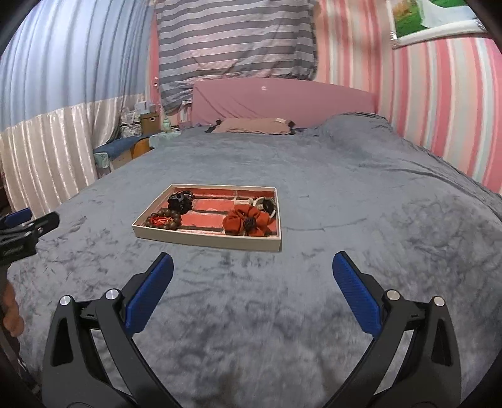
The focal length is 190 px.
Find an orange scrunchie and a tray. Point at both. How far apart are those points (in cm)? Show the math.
Orange scrunchie: pixel (234, 222), depth ≈ 40.2 cm
Tray: pixel (201, 225), depth ≈ 44.5 cm
Difference across the image ≈ 8.4 cm
Depth difference = 44.5 - 40.2 = 4.3 cm
Straight-line distance = sqrt(difference across the image^2 + depth difference^2) = sqrt(8.4^2 + 4.3^2) = 9.4 cm
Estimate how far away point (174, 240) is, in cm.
37.7
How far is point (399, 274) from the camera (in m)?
0.282
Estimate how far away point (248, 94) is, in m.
1.784
